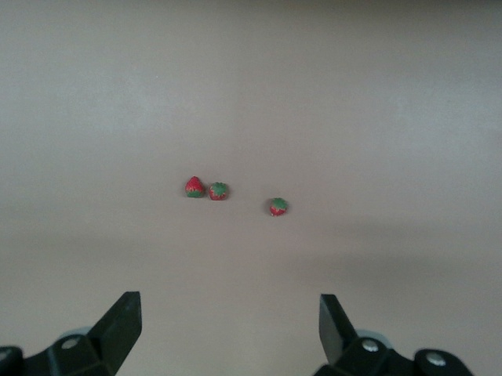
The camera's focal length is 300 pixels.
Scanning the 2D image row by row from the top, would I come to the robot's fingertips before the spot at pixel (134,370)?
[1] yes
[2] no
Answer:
[1] yes
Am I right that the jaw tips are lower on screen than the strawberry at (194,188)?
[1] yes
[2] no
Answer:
[1] yes
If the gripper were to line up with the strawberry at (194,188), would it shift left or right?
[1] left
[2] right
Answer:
[1] left
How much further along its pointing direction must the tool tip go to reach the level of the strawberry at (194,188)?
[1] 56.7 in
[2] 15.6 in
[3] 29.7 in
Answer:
[2] 15.6 in
